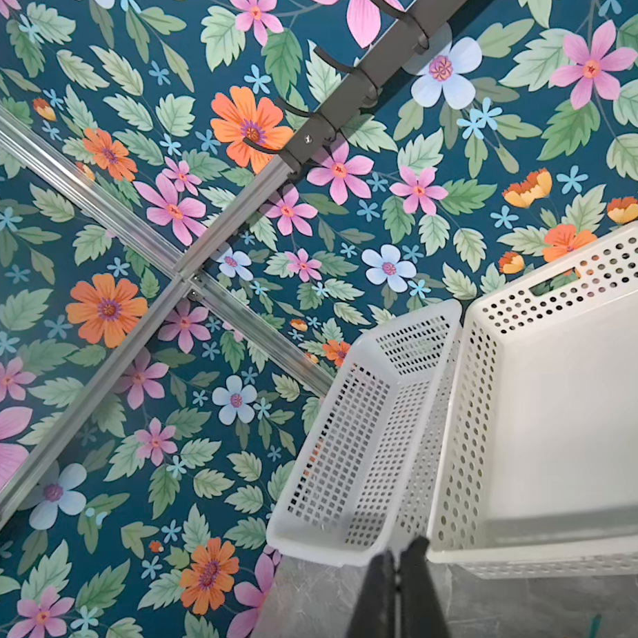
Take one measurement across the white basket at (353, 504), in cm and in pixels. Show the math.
Physical span ≈ 35.3 cm
Opposite edges: (331, 564), (436, 304)
Apparent span = √((436 - 331)² + (564 - 304)²) = 280 px
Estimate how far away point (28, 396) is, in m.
0.689
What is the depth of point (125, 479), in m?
0.744
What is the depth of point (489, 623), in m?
0.455
